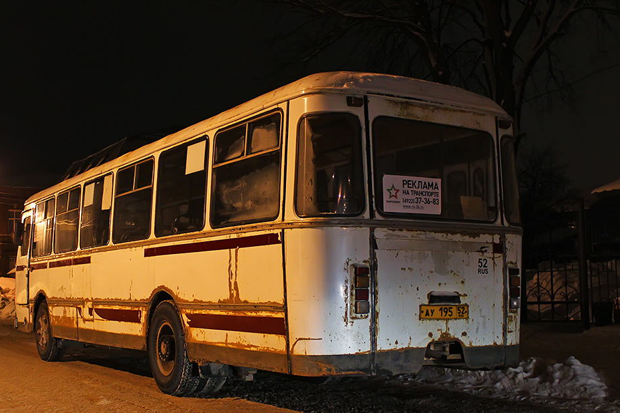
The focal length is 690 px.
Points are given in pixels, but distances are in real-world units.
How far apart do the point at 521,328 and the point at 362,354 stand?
8.97 m

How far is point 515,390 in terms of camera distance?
7.81 m

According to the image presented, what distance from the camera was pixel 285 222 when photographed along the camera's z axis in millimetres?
6041

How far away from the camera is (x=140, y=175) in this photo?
351 inches

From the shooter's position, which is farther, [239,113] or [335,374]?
[239,113]

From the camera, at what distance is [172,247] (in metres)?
7.82

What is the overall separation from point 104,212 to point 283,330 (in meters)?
4.81

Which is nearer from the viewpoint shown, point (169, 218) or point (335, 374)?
point (335, 374)

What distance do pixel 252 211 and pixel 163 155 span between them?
7.65 ft

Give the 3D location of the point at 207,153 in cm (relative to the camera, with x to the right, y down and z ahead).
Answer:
(-111, -58, 744)

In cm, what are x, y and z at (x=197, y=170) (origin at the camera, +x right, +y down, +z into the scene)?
(-125, -40, 759)

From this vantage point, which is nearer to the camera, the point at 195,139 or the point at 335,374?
the point at 335,374

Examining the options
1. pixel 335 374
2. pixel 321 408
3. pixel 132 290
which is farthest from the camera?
pixel 132 290

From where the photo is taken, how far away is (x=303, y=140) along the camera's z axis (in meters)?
6.07

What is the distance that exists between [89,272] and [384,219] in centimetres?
568

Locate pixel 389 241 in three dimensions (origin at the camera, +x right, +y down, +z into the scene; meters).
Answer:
(0.70, 0.31, 6.12)

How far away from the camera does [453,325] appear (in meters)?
6.42

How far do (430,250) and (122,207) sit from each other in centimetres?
470

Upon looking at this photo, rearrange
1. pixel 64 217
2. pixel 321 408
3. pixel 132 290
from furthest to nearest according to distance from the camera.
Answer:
pixel 64 217
pixel 132 290
pixel 321 408

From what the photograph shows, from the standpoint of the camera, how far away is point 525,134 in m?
15.2

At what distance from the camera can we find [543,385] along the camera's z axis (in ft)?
25.3

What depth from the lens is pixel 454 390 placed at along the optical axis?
26.2 feet

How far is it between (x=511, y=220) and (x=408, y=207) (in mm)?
1344
